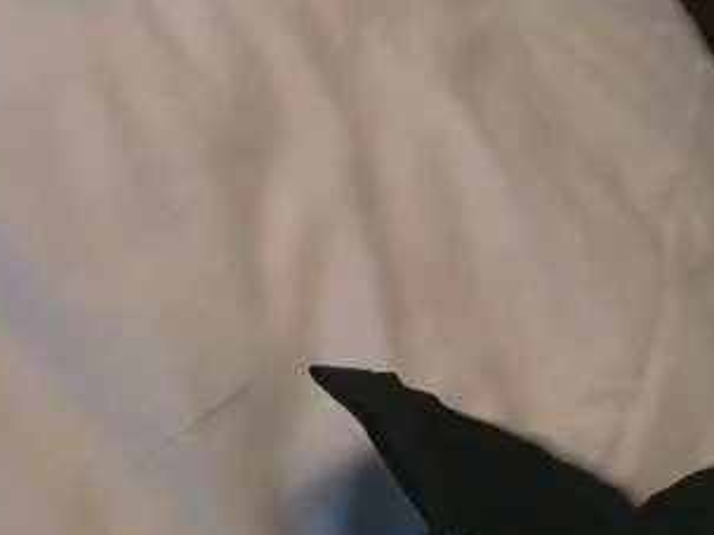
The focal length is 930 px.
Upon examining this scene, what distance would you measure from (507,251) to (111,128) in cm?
20.9

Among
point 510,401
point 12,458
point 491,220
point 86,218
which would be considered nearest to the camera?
point 12,458

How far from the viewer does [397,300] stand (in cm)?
34.1

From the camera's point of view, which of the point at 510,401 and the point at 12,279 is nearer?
the point at 12,279

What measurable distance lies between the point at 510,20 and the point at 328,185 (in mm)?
411

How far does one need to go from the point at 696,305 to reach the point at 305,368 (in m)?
0.341

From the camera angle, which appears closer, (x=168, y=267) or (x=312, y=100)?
(x=168, y=267)

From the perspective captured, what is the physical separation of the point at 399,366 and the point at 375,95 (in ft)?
0.582

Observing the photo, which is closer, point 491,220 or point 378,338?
point 378,338

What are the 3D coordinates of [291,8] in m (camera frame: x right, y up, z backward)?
(-0.030, 0.118, -0.439)

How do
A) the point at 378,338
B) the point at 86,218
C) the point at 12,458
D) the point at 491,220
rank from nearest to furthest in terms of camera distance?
the point at 12,458 < the point at 86,218 < the point at 378,338 < the point at 491,220

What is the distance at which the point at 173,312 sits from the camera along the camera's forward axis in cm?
26.0

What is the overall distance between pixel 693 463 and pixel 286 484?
0.253 metres

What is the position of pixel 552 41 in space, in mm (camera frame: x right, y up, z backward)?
(156, 179, -754)

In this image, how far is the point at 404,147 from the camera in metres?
0.433

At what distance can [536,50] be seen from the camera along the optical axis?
2.335 feet

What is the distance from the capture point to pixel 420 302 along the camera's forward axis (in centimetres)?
35.7

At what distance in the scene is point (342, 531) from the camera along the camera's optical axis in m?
0.257

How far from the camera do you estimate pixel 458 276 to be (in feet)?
1.297

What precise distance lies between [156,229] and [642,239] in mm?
363

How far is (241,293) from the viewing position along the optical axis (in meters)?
0.284

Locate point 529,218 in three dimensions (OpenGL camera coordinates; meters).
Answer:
(0.086, 0.024, -0.464)

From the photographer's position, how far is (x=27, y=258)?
9.29 inches
